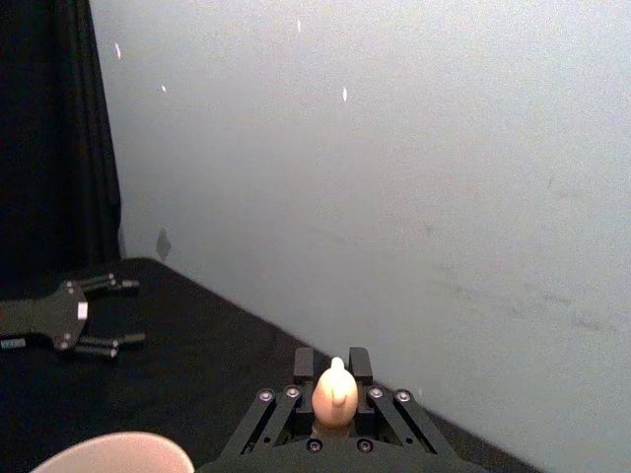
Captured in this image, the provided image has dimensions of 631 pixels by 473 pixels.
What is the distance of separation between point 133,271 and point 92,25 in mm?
562

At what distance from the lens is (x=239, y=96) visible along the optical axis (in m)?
0.591

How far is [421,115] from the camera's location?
407 millimetres

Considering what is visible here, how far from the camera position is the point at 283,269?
23.74 inches

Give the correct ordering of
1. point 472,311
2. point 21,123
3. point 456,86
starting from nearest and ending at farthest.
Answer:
point 456,86, point 472,311, point 21,123

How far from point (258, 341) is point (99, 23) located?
78.7 cm

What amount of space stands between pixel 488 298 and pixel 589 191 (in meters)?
0.136

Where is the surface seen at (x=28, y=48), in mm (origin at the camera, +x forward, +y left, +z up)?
(812, 602, 397)

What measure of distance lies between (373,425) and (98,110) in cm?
98.5

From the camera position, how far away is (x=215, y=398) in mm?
465

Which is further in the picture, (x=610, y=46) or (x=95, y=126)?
(x=95, y=126)

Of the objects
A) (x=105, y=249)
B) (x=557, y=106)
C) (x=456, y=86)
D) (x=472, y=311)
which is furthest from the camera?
(x=105, y=249)

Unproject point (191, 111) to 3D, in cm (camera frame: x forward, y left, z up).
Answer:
(68.1, 21.4, 22.0)

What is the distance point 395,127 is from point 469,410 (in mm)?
329

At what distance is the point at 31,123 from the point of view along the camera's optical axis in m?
0.838

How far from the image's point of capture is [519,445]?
1.330ft

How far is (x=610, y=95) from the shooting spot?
0.988 feet

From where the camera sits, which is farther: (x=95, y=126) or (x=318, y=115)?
(x=95, y=126)

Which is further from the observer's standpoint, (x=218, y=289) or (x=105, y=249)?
(x=105, y=249)

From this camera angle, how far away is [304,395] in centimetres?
13.4

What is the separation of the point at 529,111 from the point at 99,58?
0.919 meters

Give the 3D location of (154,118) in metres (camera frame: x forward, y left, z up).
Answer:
(0.773, 0.319, 0.236)

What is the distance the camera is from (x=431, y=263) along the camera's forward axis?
0.434 metres
